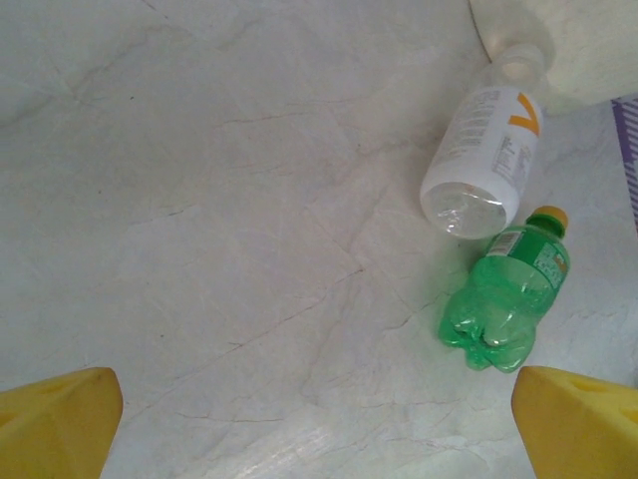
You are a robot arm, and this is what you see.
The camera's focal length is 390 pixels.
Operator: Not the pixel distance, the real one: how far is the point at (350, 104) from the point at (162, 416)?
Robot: My estimate is 22.6 cm.
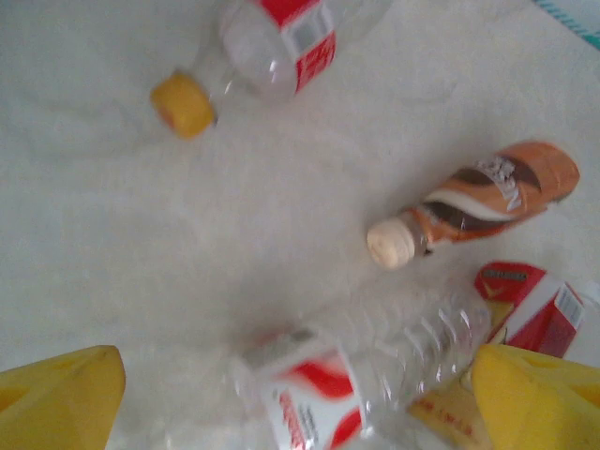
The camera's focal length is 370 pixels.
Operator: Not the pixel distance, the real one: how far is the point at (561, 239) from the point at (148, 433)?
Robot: My estimate is 39.8 cm.
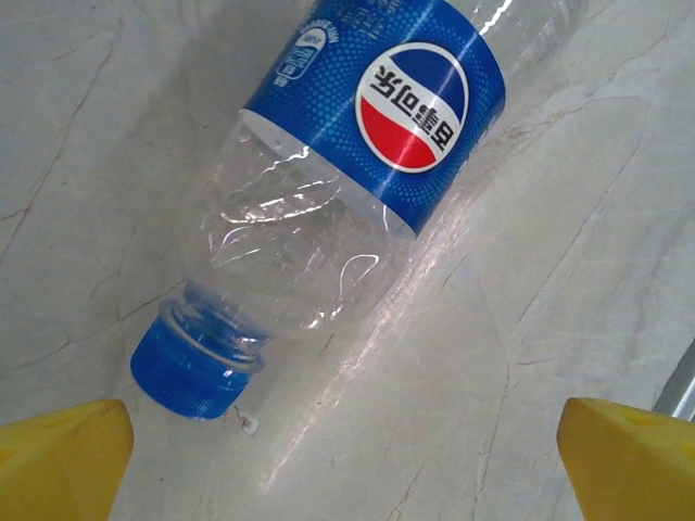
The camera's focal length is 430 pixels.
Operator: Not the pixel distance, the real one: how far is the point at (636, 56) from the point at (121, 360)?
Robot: My estimate is 23.4 cm.
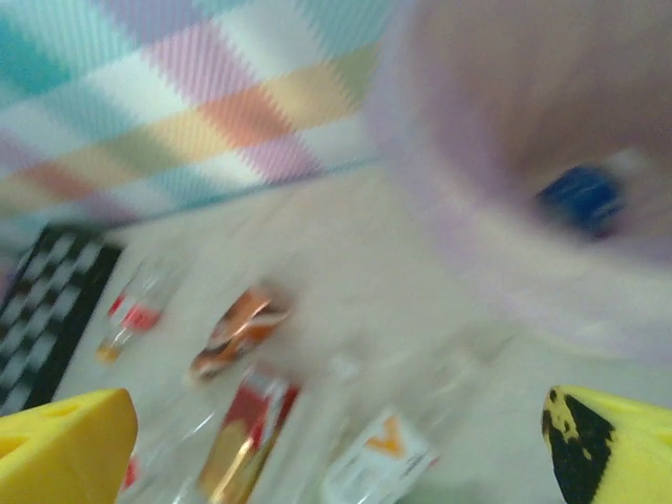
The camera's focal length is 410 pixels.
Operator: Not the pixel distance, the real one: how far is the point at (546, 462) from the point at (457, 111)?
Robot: My estimate is 32.5 cm.
